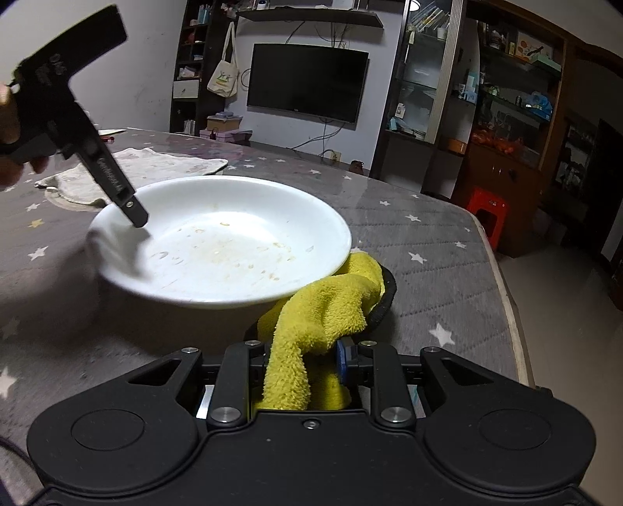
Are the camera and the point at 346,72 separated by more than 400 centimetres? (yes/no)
no
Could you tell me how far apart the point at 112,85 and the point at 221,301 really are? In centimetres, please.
That's roughly 258.1 centimetres.
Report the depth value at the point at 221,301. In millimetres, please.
I'd estimate 147 millimetres.
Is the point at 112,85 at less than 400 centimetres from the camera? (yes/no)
yes
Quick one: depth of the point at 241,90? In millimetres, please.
Looks like 2352 millimetres.
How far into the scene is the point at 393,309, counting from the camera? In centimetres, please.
Depth: 23.5 centimetres.
